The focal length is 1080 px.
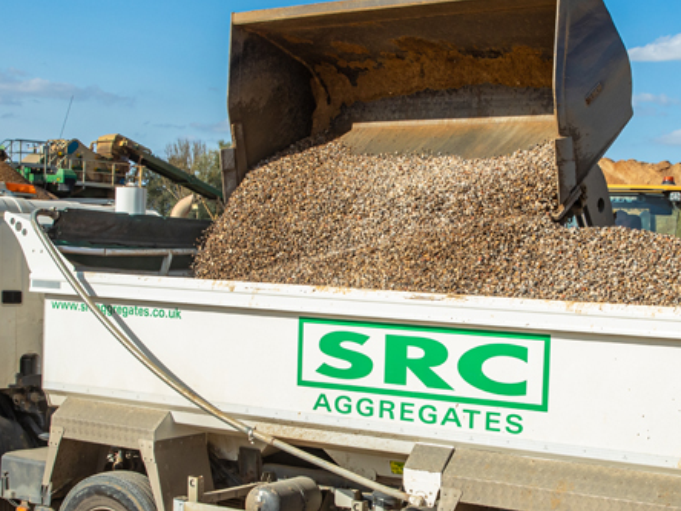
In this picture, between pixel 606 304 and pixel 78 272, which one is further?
pixel 78 272

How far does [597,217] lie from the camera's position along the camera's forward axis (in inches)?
259

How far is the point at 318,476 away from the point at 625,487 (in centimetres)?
181

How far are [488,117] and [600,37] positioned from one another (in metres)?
0.92

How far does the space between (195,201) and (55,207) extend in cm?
276

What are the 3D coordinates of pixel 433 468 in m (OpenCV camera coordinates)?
(0.41, 0.93, 4.69)

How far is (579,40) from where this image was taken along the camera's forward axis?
6179 mm

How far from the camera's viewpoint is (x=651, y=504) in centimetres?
413

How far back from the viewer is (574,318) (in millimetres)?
4401

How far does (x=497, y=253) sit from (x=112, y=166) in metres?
16.4

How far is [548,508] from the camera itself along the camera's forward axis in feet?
14.3

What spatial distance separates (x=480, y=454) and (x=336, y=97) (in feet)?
12.1

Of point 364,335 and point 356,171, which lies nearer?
point 364,335

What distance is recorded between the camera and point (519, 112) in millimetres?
6927

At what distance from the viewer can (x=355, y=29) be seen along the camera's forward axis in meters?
7.11

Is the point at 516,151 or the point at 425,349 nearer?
the point at 425,349

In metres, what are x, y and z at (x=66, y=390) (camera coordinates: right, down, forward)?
(-1.54, 0.76, 6.18)

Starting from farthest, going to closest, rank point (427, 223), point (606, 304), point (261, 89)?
1. point (261, 89)
2. point (427, 223)
3. point (606, 304)

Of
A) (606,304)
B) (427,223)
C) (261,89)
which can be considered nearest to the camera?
(606,304)

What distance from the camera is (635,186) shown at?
1287 centimetres

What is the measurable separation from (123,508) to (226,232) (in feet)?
6.04

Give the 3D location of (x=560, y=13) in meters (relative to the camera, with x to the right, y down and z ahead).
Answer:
(1.21, -1.32, 5.94)

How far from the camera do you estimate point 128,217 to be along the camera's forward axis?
7.03 m
